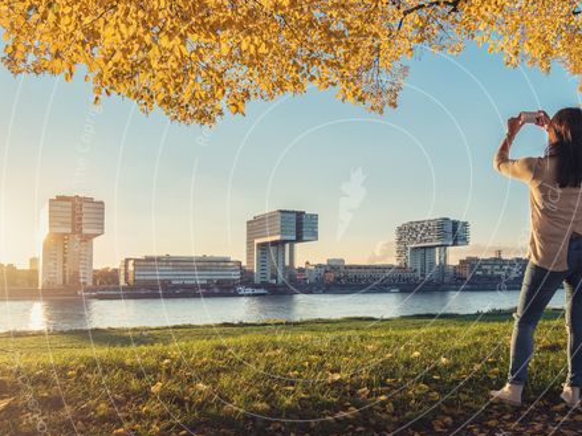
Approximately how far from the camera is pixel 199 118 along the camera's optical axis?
993cm

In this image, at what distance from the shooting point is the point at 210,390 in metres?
5.82

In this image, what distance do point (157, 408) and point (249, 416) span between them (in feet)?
2.68

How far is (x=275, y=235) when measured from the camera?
57.6ft

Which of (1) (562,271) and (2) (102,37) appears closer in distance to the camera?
(1) (562,271)

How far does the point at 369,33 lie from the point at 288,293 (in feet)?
231

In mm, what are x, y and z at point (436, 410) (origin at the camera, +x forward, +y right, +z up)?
(5488, 1376, -1812)

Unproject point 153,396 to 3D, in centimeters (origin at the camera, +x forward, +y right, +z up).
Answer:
(566, -126, -166)

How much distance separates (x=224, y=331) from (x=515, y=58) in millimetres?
9321

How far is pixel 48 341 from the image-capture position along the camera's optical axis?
1558cm

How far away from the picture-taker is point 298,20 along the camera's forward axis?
26.8ft

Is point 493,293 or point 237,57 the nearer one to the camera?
point 237,57

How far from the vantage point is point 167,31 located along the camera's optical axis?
6801 millimetres

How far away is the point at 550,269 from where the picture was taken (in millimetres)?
5062

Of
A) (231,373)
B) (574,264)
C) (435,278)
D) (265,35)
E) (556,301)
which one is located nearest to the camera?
(574,264)

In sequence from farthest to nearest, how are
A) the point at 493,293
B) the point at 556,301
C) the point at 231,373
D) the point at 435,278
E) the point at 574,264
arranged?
the point at 493,293
the point at 435,278
the point at 556,301
the point at 231,373
the point at 574,264

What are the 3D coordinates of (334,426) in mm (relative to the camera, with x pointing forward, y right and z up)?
(5104, 382, -1798)

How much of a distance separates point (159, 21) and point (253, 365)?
4.06 m

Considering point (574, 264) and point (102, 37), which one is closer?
point (574, 264)

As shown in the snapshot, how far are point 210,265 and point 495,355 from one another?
223 feet

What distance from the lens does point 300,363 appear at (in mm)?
7035

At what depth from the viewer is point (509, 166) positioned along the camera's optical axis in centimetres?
525

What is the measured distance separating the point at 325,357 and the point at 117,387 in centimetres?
259
